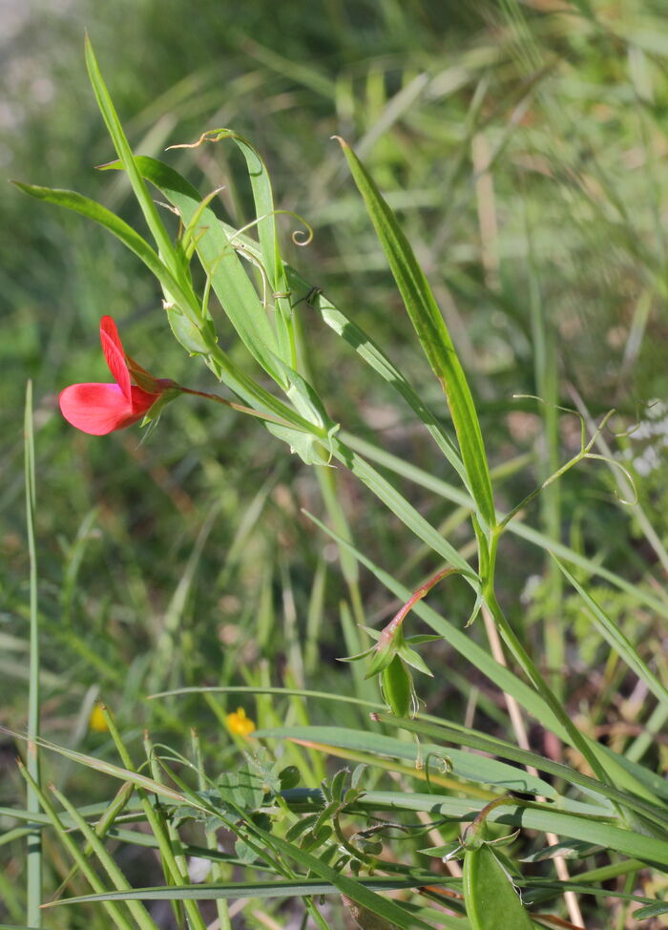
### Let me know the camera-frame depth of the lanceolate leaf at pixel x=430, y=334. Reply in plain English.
Depth: 15.9 centimetres.

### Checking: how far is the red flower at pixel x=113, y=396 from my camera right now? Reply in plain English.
Somewhere near 17.4 centimetres.

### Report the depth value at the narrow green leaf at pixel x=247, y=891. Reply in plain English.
Approximately 17.0 centimetres.

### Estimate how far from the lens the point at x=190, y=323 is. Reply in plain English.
16.3 centimetres from the camera.

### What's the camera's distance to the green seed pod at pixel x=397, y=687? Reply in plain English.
I'd estimate 17.2 centimetres.

